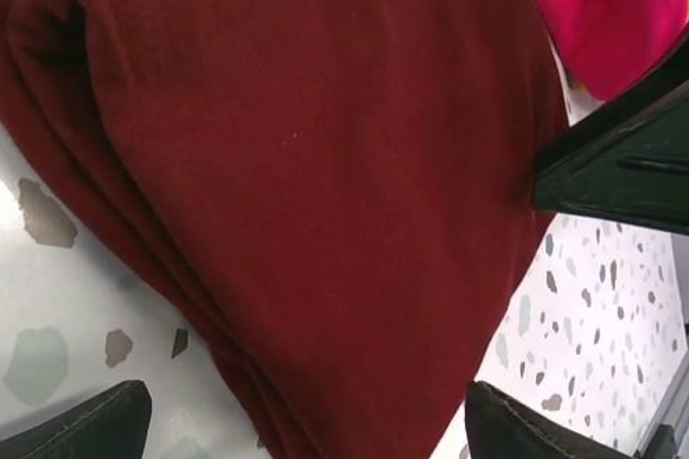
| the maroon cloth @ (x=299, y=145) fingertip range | 8.0 cm |
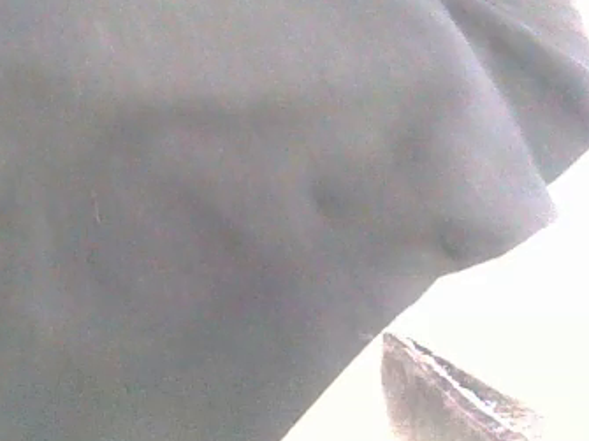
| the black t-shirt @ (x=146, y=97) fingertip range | 8.4 cm |
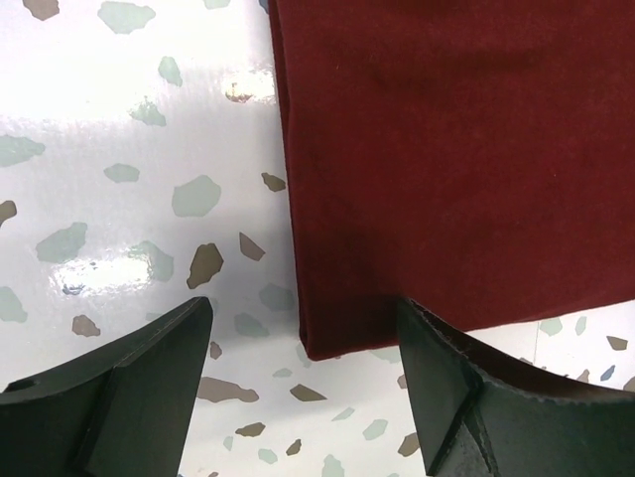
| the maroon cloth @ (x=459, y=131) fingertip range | 9.2 cm |
